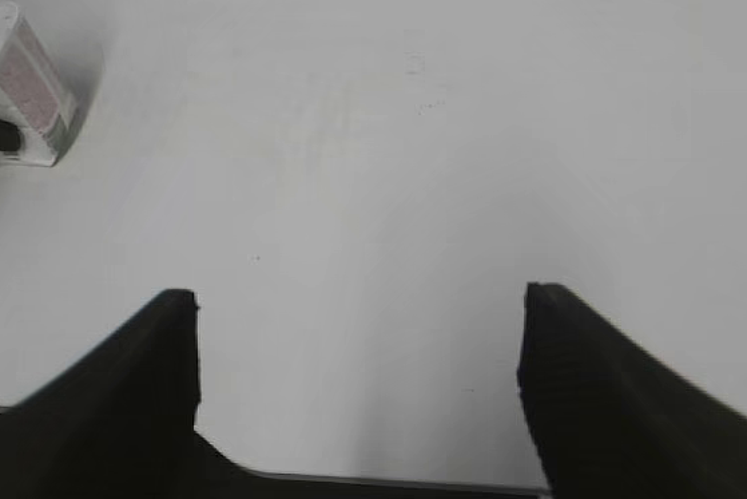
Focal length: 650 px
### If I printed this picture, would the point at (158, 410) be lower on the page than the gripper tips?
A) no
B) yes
B)

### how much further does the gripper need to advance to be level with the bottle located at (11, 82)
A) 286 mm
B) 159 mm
A)

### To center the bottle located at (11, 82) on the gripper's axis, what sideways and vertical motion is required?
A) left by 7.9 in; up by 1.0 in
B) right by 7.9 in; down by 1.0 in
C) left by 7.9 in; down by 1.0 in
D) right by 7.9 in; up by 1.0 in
C)

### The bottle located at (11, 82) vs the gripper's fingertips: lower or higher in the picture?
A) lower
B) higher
B)

